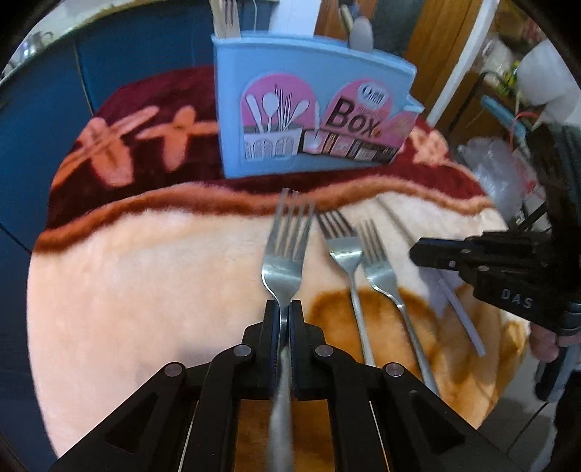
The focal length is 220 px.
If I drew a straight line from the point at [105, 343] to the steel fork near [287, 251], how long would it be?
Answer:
13.8 cm
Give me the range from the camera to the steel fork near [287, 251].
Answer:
14.4 cm
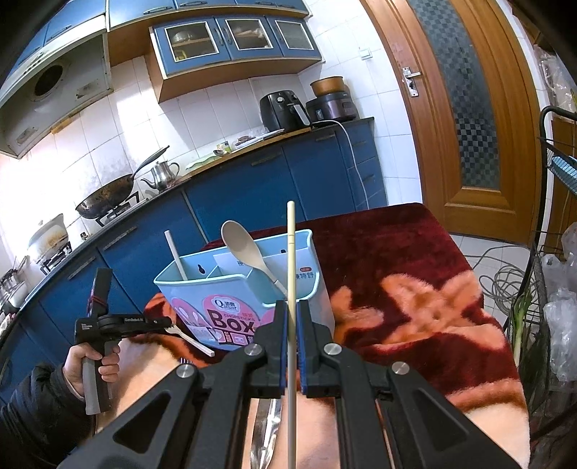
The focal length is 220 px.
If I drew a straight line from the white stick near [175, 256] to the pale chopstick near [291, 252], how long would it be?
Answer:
20.4 cm
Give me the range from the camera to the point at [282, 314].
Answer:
10.6 cm
